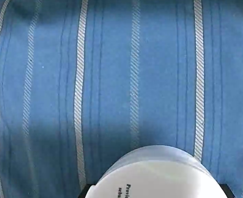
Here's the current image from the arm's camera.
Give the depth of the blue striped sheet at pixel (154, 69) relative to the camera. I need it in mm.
about 113 millimeters
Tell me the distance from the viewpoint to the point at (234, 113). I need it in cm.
about 10.3 centimeters
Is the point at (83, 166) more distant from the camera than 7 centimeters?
yes
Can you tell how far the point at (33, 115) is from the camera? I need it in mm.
about 126 millimeters
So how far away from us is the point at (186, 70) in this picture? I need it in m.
about 0.110 meters
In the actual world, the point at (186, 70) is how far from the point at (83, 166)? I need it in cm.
about 8.0 centimeters
